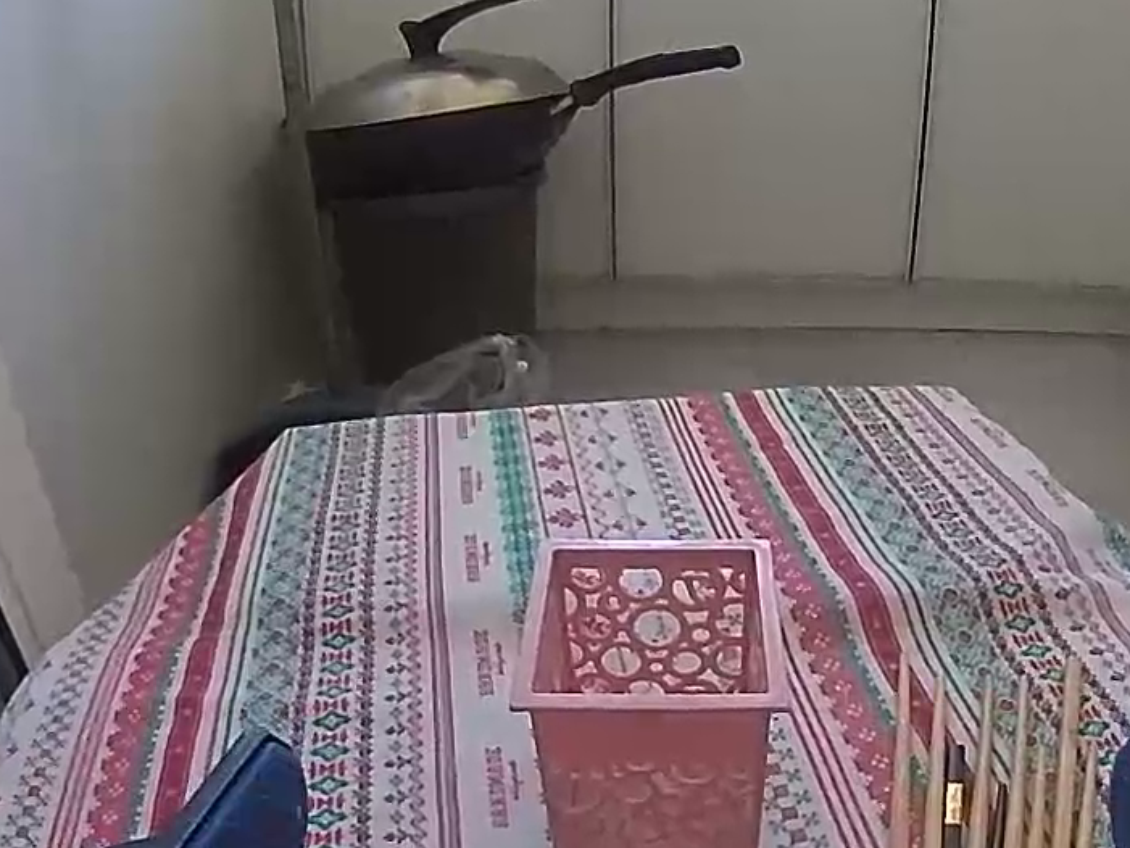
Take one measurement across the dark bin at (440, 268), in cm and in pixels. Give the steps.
Real size ~ 21.5 cm
Edges: (345, 293), (536, 259)
Apparent size = sqrt((536 - 345)**2 + (293 - 259)**2) = 194 px
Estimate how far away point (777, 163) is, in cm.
123.9
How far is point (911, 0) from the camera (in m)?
1.13
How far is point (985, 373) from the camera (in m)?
1.29
